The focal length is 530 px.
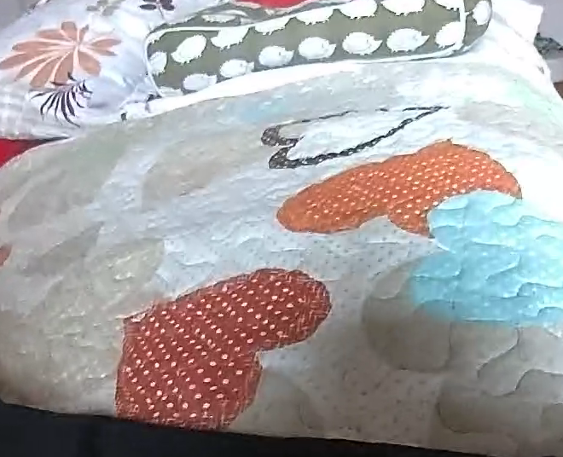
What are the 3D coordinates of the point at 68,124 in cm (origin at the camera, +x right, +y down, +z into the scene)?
(-29.3, -16.2, 68.4)

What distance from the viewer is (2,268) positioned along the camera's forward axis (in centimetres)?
37.7

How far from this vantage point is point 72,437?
16.3cm

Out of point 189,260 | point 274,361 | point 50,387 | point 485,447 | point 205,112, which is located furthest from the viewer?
point 205,112

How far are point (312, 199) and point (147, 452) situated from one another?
0.158 metres

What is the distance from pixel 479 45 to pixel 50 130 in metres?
0.580

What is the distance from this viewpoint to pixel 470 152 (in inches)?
11.01

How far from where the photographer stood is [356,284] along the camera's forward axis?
8.12 inches

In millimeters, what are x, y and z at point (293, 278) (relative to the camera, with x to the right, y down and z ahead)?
(5, 21, 220)

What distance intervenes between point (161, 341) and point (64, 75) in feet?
2.061

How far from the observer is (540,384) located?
0.146 m

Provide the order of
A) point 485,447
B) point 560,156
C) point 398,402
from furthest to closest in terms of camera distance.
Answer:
point 560,156
point 398,402
point 485,447

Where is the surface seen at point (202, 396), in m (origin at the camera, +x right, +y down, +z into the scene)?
(-0.029, 0.057, 0.178)

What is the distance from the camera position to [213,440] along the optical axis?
0.481ft

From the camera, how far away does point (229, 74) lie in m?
0.635

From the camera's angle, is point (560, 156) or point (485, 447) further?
point (560, 156)

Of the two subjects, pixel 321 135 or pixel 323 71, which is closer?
pixel 321 135

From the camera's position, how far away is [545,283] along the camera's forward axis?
186 millimetres

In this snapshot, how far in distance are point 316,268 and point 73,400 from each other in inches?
4.59

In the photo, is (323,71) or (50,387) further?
(323,71)

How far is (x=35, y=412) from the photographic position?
180 millimetres

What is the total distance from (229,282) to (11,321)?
0.155 meters

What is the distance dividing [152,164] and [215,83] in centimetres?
24.6
